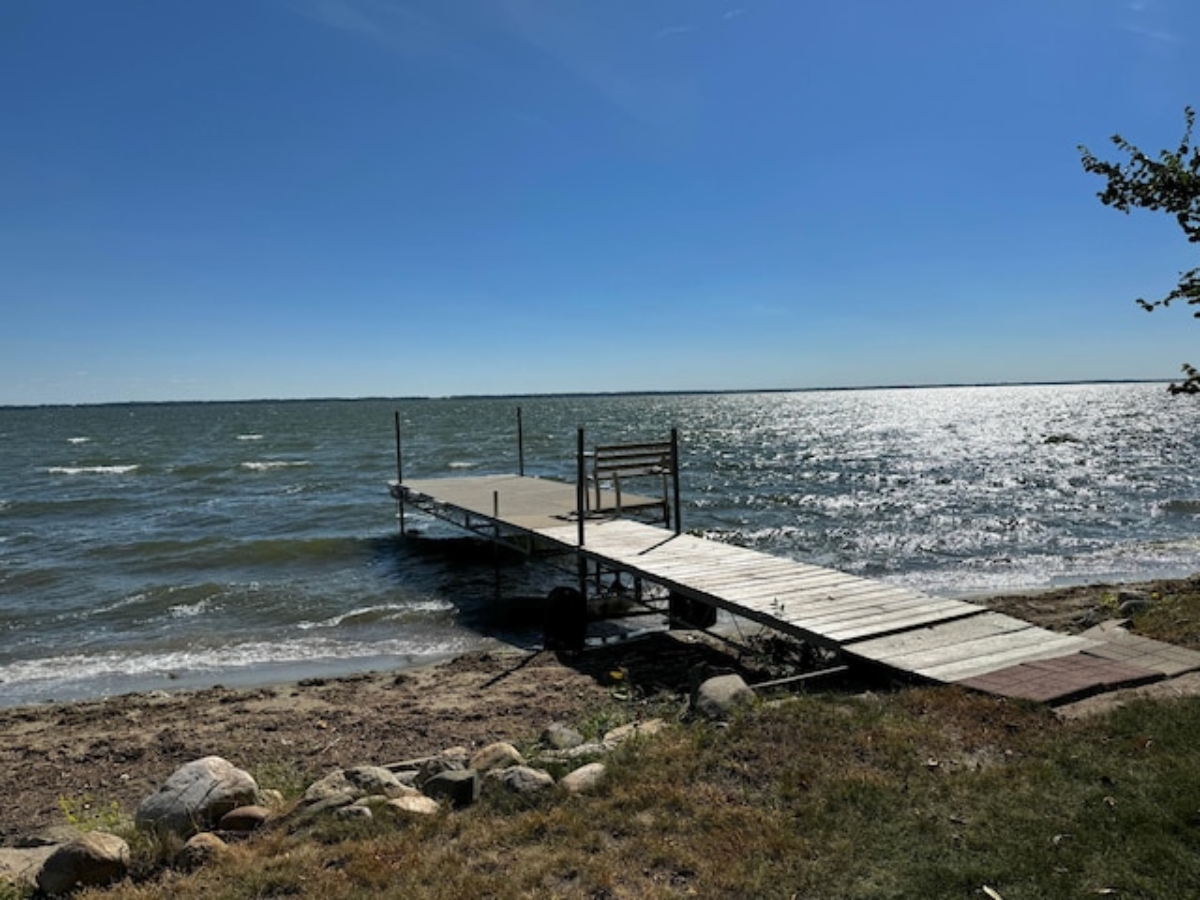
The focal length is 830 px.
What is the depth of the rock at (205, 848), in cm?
474.6
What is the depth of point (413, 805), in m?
4.980
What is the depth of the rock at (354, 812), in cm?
498.0
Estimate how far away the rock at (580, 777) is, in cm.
511.7
